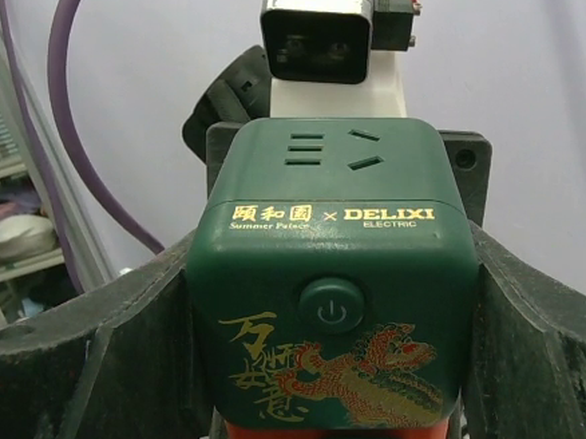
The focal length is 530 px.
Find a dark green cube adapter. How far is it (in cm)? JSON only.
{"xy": [332, 283], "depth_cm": 9.5}
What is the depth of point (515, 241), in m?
0.652
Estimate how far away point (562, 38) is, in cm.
59.5
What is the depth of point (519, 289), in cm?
9.2
